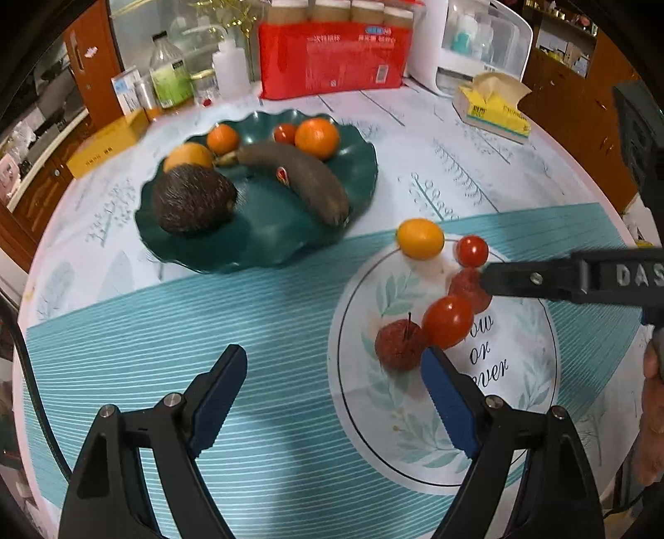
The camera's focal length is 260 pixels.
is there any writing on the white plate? yes, there's some dark lettering printed on it.
What's the distance from my viewpoint to the green wavy plate located at <266, 236> (inches)? 7.6 in.
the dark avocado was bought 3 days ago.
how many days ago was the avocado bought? 3 days ago
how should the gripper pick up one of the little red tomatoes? gently, with a light squeeze
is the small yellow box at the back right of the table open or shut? it's open, with its top flaps sticking up.
